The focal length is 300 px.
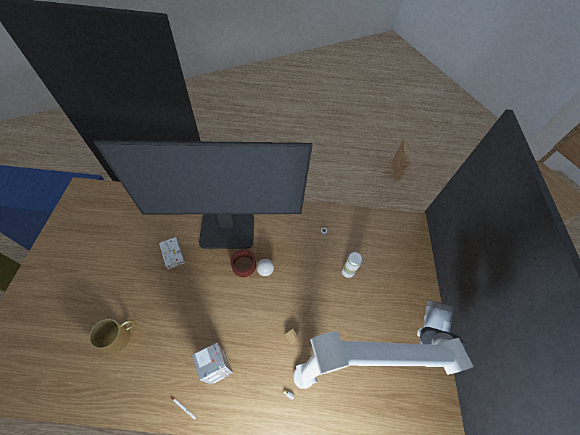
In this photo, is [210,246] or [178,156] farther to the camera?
[210,246]

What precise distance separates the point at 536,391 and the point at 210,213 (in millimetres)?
1070

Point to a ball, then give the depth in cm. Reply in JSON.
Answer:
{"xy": [264, 267], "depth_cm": 113.9}

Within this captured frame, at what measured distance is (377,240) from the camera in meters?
1.30

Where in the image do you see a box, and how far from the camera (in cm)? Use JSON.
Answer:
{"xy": [212, 364], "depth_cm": 84.0}

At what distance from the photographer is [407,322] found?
3.686 ft

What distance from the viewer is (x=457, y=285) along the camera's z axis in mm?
1073

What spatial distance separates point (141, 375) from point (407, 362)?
33.71 inches

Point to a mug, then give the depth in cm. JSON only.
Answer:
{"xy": [109, 335], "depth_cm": 104.4}

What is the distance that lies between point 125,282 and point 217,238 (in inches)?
14.62

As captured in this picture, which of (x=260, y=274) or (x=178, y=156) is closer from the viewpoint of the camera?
(x=178, y=156)

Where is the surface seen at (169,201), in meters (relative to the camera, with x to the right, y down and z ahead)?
(-0.427, -0.058, 1.079)

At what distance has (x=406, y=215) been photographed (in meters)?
1.37

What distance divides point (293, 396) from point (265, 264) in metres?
0.44

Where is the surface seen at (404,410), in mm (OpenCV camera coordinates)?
(368, 620, 978)

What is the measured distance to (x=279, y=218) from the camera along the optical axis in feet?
4.36

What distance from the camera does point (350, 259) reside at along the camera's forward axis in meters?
1.10

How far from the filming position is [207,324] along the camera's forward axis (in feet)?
3.55

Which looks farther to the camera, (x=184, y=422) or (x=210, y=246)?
(x=210, y=246)

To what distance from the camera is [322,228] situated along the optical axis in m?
1.30
